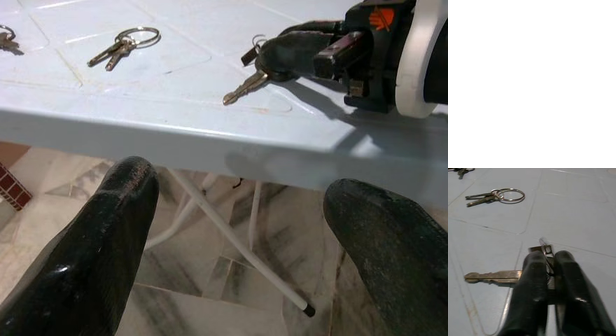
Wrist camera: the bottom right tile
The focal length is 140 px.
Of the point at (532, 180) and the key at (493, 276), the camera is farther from the point at (532, 180).
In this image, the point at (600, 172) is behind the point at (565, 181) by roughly 4 centimeters.
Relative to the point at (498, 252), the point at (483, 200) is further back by 6 centimeters.
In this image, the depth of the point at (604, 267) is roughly 12 centimeters.
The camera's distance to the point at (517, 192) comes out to 22 centimeters.
